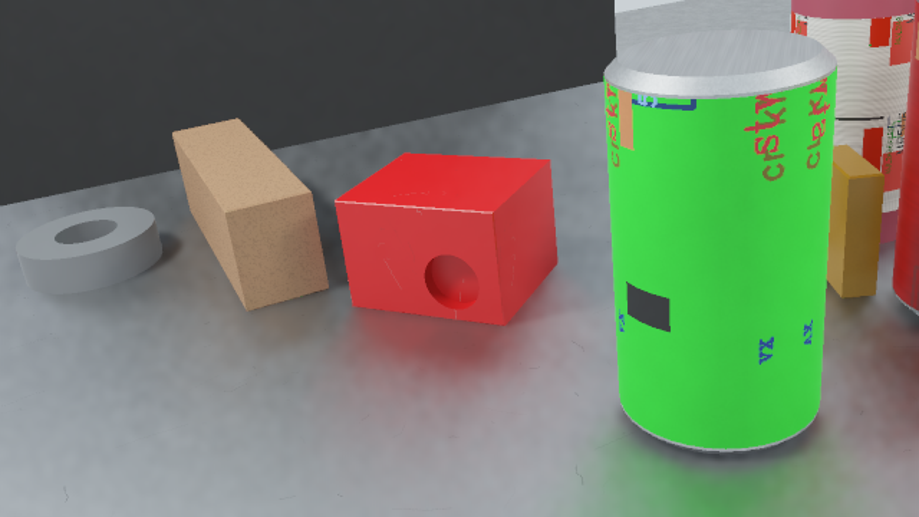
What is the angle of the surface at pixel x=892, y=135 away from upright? 0°.
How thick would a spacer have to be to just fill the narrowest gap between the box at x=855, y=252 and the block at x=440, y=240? 11.2 cm.
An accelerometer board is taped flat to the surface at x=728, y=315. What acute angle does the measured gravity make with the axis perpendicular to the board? 90°.
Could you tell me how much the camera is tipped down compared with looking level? 24°.
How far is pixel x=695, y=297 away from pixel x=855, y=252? 13.3 cm.
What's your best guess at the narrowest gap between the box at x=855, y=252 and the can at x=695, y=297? 6.0 cm.
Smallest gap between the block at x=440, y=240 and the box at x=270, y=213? 2.1 cm.
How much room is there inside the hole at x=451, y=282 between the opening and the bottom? 0.6 cm.
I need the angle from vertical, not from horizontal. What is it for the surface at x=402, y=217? 0°.
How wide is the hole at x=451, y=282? 2.5 cm.
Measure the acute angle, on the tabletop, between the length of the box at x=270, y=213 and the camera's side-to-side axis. 66°.
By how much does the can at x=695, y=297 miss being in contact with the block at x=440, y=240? 6.7 cm.
